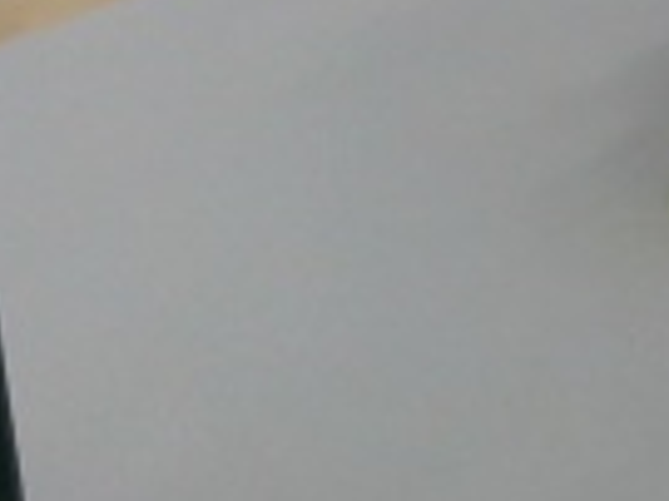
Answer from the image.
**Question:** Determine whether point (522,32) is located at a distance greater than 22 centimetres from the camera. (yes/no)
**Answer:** Yes

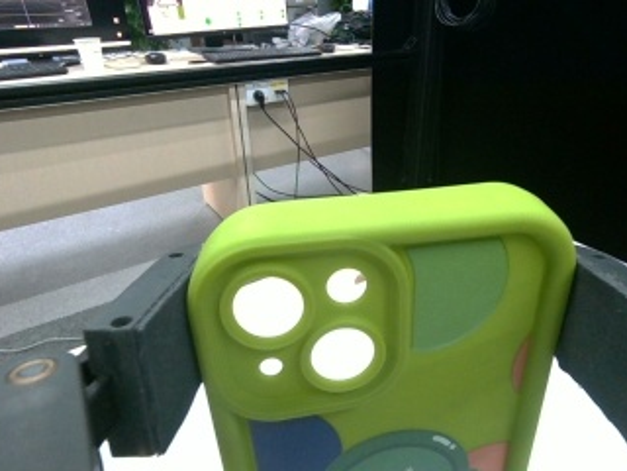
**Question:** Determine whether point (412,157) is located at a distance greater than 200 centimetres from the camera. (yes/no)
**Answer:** No

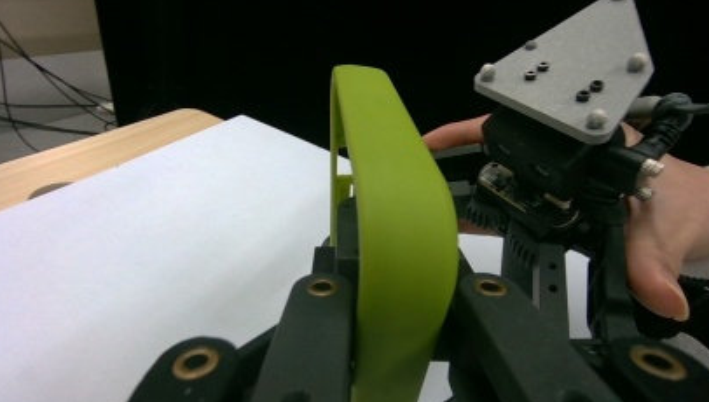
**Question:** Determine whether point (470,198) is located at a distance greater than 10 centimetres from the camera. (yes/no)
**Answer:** Yes

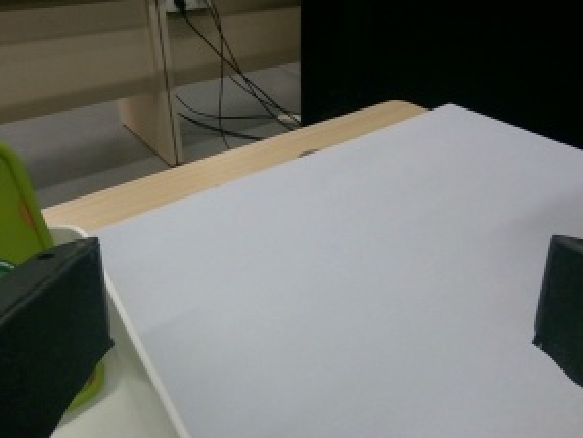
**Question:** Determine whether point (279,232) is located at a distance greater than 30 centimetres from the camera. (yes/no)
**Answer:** Yes

